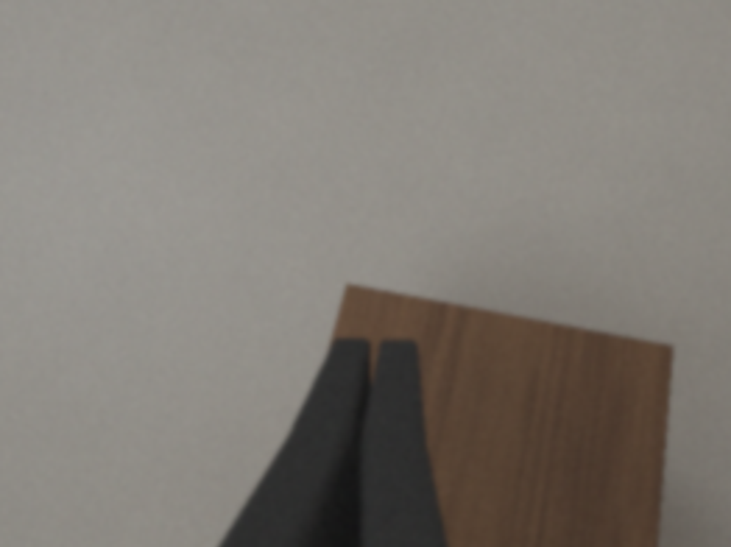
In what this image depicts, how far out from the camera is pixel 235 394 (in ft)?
0.667

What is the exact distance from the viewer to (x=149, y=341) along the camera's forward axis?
0.689 feet

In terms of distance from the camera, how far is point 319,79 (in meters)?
0.239

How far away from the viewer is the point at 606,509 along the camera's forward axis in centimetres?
13.9

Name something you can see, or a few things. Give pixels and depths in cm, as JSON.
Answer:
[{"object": "block", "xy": [534, 512], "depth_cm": 13.9}]

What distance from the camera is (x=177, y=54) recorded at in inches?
9.65

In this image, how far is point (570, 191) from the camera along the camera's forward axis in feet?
0.725

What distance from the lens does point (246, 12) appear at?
25.0 cm
